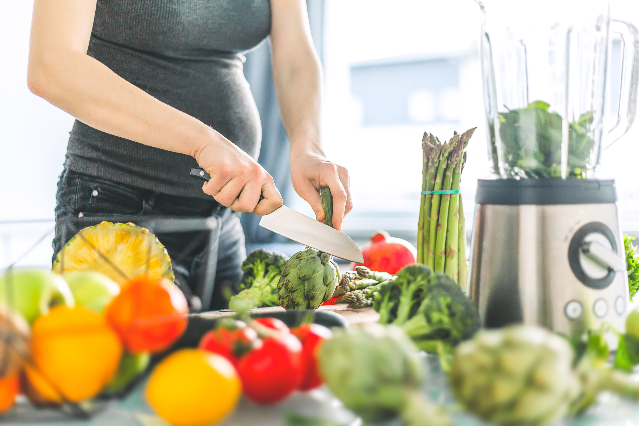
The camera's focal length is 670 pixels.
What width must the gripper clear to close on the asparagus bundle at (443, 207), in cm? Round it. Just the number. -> 6
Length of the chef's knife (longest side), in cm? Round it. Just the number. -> 25
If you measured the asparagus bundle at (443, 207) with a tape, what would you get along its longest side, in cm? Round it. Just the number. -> 19
